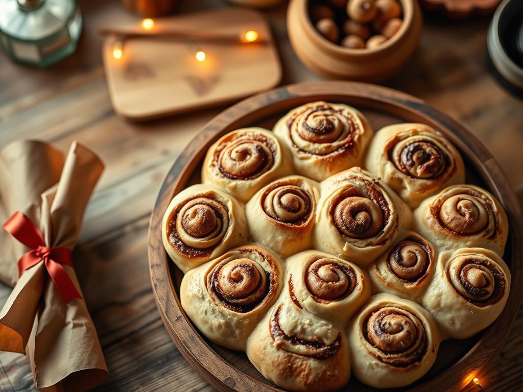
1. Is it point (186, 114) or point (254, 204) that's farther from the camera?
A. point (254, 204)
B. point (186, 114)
B
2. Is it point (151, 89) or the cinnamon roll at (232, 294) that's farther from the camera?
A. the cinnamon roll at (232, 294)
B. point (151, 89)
B
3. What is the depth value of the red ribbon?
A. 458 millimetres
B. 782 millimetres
B
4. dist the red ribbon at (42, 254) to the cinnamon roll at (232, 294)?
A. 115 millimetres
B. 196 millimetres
B
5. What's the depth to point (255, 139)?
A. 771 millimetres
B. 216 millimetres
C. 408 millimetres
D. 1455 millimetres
A
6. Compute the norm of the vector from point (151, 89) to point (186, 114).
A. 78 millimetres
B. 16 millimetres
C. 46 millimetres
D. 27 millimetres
C
